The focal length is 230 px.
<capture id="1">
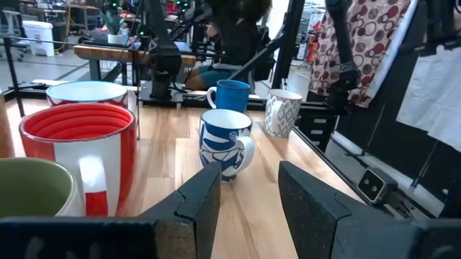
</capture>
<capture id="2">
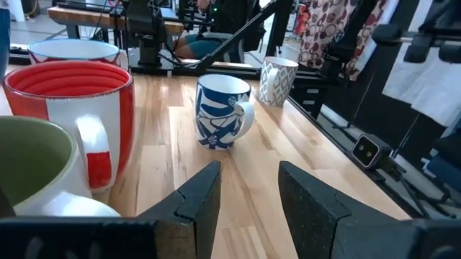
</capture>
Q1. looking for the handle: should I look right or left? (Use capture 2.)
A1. left

